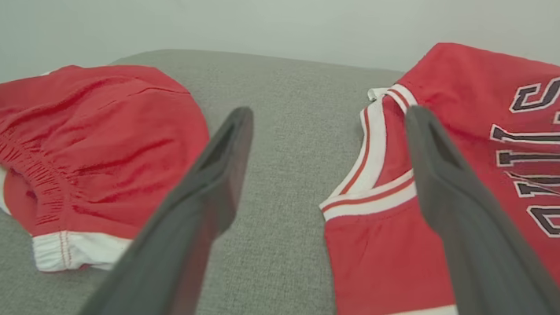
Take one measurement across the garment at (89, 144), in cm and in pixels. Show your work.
True size ≈ 16.9 cm
Opposite edges: (4, 211), (172, 79)
Apparent size = √((172 − 4)² + (211 − 79)²) = 214 px
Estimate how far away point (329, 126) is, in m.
0.344
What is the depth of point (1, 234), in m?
0.234
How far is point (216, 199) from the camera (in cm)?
8.0
